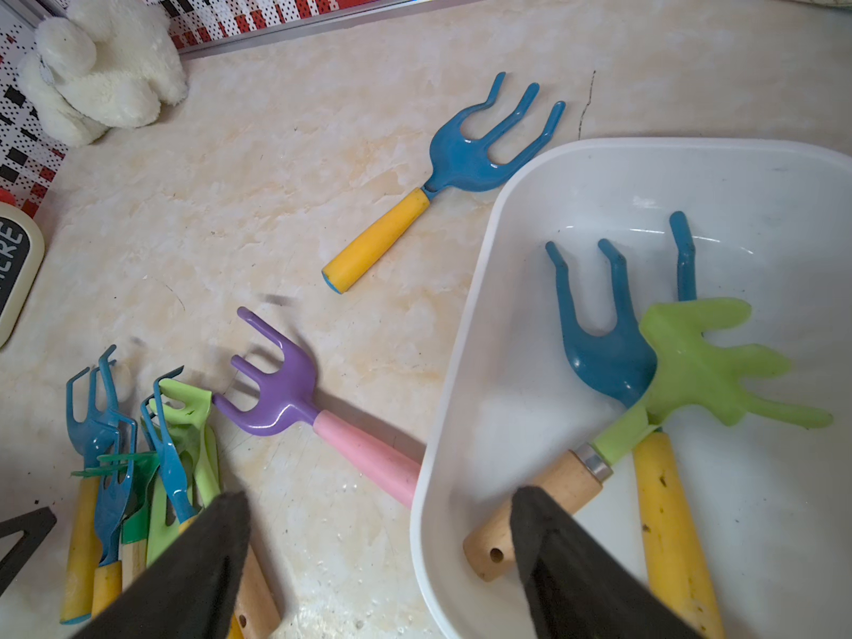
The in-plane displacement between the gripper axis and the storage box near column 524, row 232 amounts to 9.7 cm right and 2.8 cm up.
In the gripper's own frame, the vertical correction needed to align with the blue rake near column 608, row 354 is 2.2 cm down.
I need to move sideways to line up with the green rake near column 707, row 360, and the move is 16.1 cm right.
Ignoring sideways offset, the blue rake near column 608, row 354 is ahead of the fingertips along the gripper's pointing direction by 11.2 cm.
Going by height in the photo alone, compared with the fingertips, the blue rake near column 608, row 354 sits higher.
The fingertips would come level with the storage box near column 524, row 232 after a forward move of 17.1 cm.
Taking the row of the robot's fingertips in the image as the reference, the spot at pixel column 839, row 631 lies below it.
